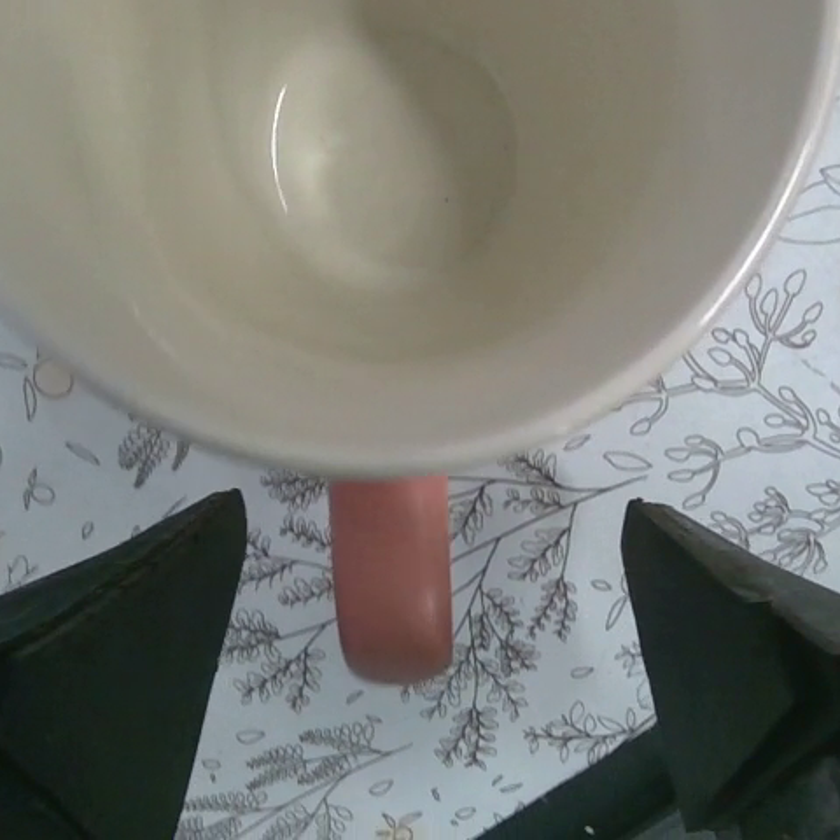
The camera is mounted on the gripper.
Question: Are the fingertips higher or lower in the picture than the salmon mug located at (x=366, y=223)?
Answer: Lower.

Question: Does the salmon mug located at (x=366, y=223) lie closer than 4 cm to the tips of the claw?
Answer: No.

